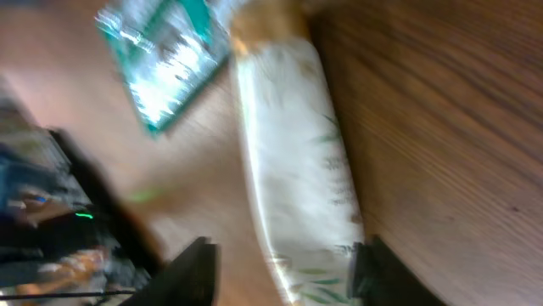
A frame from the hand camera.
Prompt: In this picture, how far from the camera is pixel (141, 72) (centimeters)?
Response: 27.2cm.

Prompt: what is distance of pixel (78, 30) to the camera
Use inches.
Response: 14.4in.

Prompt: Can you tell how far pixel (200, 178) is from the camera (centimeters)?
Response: 27.3cm.

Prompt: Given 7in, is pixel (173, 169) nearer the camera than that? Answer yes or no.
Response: No.

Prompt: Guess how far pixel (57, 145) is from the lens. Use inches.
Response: 17.6in.

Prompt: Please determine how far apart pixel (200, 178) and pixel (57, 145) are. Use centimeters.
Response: 33.2cm.

